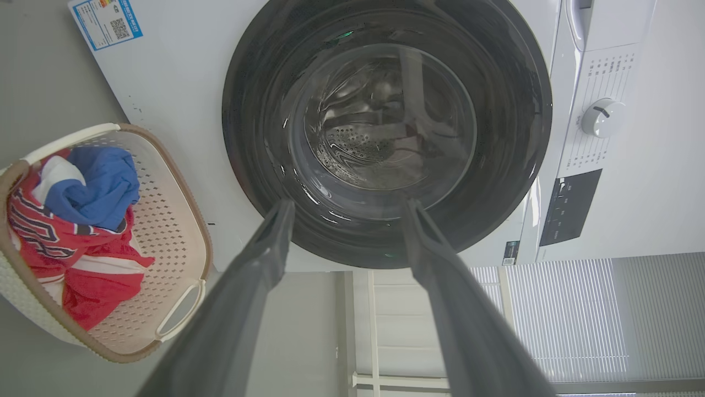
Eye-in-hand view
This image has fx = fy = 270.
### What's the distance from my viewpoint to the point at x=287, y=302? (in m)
1.104 m.

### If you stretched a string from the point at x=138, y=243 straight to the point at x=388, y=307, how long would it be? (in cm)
175.7 cm.

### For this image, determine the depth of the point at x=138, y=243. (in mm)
509 mm.

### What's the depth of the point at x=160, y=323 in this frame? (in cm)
41.3 cm.

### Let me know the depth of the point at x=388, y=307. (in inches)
76.8 in.

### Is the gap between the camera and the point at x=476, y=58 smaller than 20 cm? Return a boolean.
False

